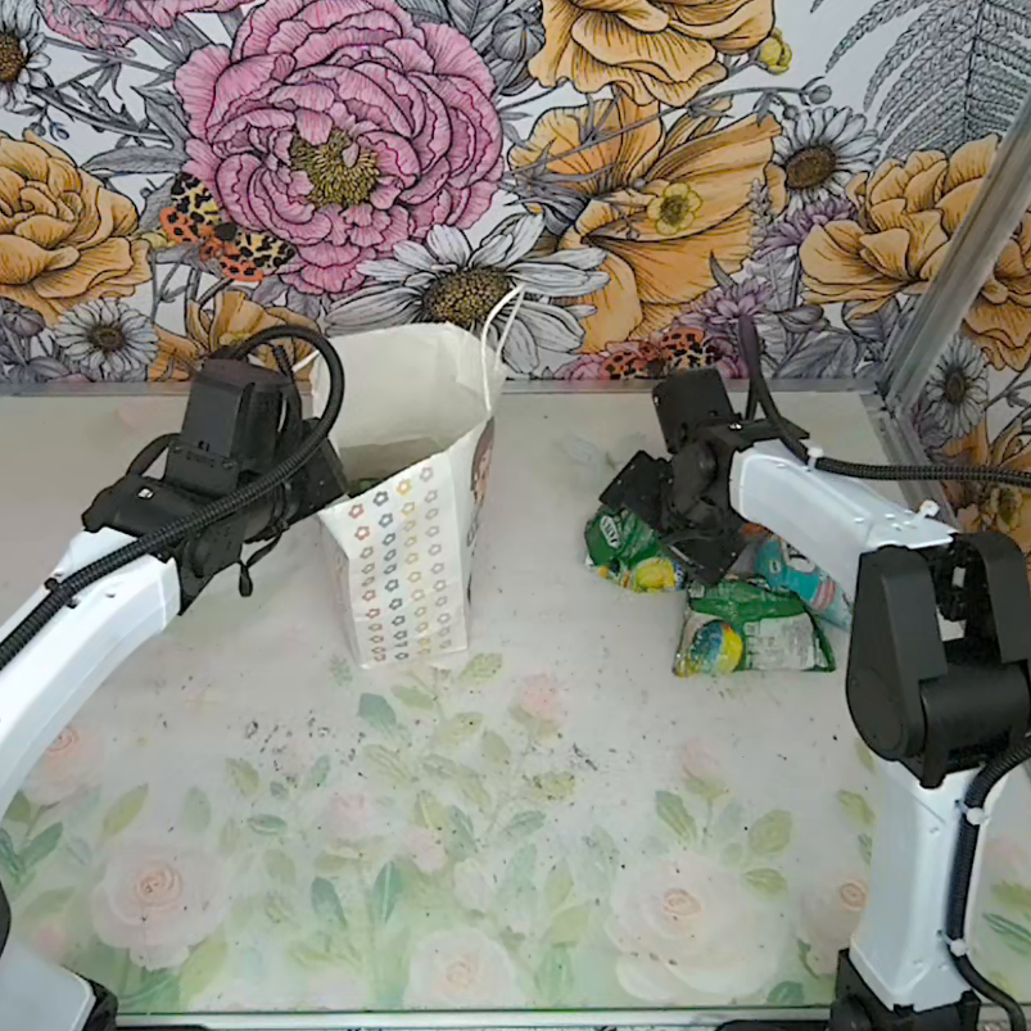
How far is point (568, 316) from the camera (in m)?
1.20
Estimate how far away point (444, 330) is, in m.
0.93
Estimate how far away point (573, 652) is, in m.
1.00
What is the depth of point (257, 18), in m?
0.92
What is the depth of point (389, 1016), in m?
0.79
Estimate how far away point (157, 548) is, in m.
0.56
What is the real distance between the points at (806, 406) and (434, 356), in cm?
57.3
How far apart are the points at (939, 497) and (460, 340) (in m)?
0.68
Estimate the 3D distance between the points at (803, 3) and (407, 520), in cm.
61.5
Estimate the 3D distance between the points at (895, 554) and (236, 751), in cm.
61.2
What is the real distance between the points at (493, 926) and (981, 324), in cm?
85.6
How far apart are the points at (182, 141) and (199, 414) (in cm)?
50.1
